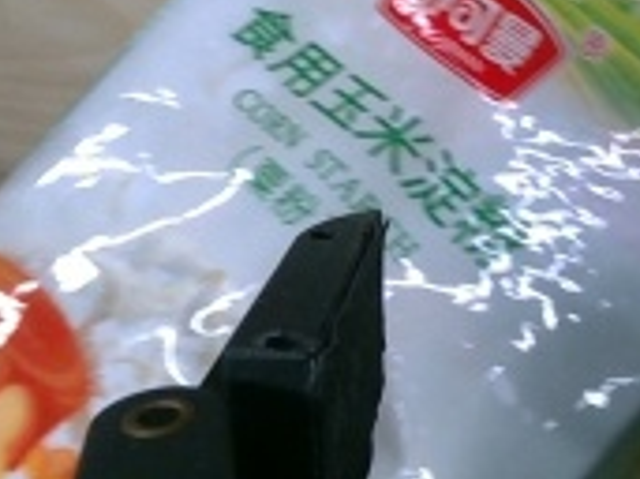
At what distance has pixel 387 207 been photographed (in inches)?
5.34

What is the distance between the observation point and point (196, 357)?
0.420 feet

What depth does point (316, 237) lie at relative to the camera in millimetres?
95

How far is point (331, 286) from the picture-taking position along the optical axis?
0.082m

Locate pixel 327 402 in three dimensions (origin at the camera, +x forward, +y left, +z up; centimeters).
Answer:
(7.2, -0.1, -1.4)

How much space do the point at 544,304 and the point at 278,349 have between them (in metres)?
0.061

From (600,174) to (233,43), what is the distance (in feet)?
0.246

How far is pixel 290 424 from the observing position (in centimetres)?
7.1

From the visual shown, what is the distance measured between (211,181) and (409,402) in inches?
2.04

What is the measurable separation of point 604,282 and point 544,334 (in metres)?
0.012

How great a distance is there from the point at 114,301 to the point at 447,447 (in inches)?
2.29

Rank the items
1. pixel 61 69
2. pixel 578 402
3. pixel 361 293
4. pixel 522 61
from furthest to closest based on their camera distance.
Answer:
1. pixel 61 69
2. pixel 522 61
3. pixel 578 402
4. pixel 361 293

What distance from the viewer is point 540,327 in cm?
12.0

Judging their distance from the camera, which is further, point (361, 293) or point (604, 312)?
point (604, 312)

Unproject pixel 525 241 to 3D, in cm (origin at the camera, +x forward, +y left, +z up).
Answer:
(12.6, -3.3, 0.0)

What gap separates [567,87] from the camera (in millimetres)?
131

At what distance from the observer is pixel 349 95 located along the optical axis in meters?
0.147

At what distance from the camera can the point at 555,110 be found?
13.2cm

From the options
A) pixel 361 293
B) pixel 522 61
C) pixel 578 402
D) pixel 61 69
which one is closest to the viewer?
pixel 361 293

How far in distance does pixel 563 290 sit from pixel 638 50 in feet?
0.137

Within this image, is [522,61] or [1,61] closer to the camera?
[522,61]

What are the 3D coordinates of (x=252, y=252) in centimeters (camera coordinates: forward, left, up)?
(13.5, 1.0, -0.2)
